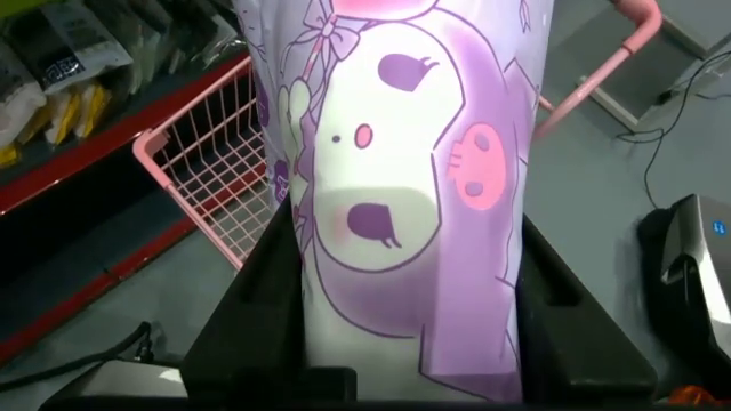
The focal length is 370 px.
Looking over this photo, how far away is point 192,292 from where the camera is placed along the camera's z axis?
1.109m

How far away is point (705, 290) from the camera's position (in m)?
1.086

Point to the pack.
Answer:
(412, 171)

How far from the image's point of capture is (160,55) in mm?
747

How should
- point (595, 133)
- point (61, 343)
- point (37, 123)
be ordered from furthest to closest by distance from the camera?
point (595, 133)
point (61, 343)
point (37, 123)

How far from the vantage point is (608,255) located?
132.6 cm

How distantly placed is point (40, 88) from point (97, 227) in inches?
19.84

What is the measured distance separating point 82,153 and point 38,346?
2.125 feet

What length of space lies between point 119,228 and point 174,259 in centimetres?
16.9

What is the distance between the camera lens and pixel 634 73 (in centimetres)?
170.0

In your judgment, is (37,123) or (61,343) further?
(61,343)

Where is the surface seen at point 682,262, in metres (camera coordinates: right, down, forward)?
(0.997, 0.170, 1.152)

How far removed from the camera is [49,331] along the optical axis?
1007mm

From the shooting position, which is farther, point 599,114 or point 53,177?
point 599,114

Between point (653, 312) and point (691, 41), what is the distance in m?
1.473

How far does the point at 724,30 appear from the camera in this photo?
75.63 inches

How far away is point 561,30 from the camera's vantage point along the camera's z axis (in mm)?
1695

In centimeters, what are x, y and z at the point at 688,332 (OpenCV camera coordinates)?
(99.4, 38.1, 113.0)
